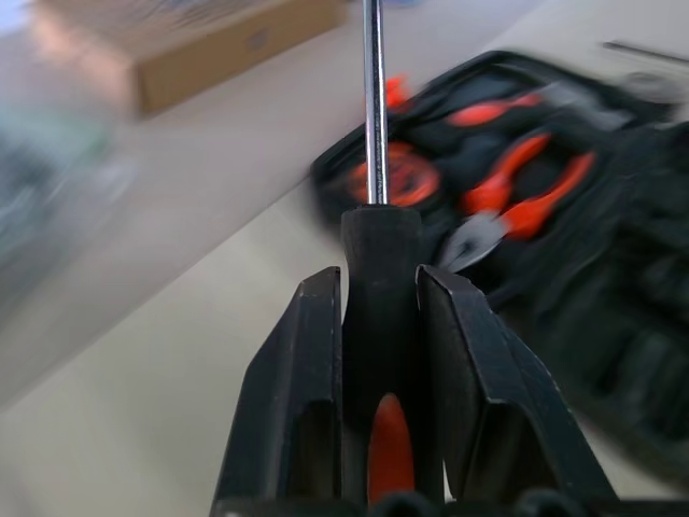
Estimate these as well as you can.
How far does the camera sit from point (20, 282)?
8.7 in, roughly.
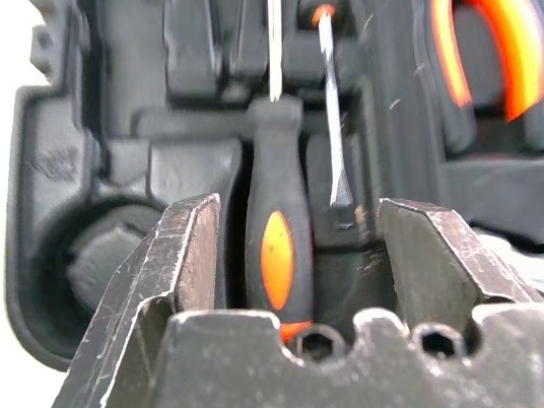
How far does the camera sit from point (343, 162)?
6.2 in, roughly.
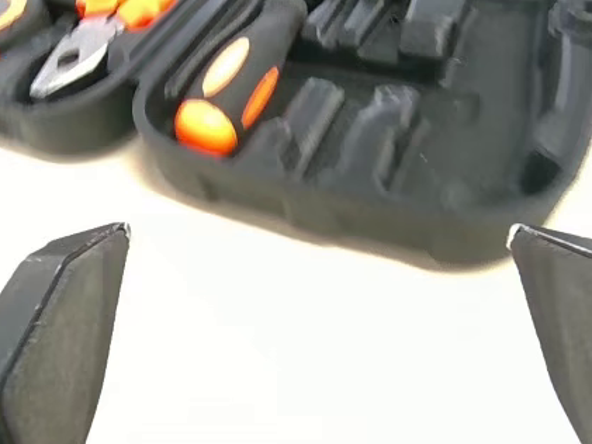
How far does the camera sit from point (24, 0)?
9.3 in, roughly.
